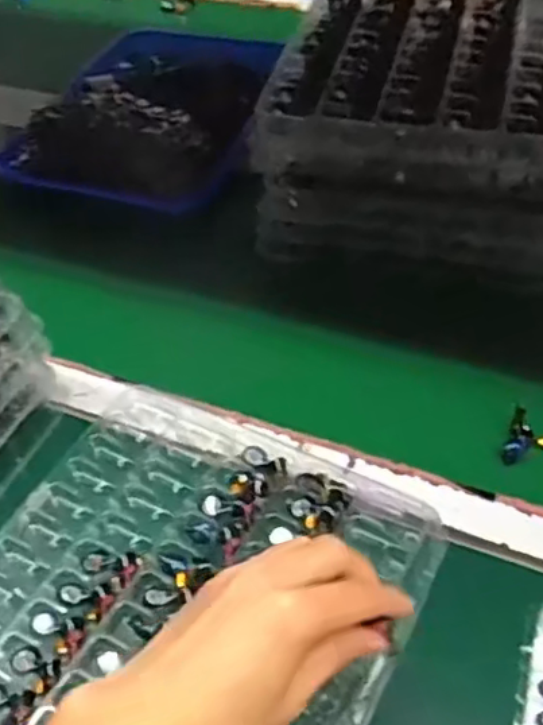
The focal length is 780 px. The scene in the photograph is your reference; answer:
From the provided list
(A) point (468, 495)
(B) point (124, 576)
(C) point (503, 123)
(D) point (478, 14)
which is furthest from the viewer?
(D) point (478, 14)

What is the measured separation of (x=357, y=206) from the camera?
0.680 m

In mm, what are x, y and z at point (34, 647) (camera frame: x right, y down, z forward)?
(-140, 169, 454)

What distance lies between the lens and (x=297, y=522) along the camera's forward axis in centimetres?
50.3

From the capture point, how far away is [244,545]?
499 millimetres

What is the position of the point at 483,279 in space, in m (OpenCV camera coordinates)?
(0.181, -0.071, 0.687)

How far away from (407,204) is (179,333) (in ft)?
0.781

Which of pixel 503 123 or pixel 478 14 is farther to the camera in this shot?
pixel 478 14

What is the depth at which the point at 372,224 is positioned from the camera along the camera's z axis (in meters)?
0.683

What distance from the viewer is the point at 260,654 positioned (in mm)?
325

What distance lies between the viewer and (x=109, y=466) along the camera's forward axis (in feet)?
1.803

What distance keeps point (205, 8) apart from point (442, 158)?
2.188 feet

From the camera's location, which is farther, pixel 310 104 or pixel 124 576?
pixel 310 104

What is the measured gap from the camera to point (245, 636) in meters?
0.327

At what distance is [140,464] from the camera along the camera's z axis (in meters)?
0.552

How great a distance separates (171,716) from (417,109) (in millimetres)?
488

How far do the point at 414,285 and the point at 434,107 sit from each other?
0.149m

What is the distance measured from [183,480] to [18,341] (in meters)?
0.157

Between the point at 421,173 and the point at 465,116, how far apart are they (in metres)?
0.057

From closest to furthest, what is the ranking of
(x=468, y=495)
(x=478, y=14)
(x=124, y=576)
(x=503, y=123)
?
(x=124, y=576) → (x=468, y=495) → (x=503, y=123) → (x=478, y=14)

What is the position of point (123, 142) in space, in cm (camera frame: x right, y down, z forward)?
(-14.8, -21.9, 78.1)

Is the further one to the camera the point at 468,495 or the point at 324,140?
the point at 324,140

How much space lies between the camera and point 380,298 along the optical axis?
707mm
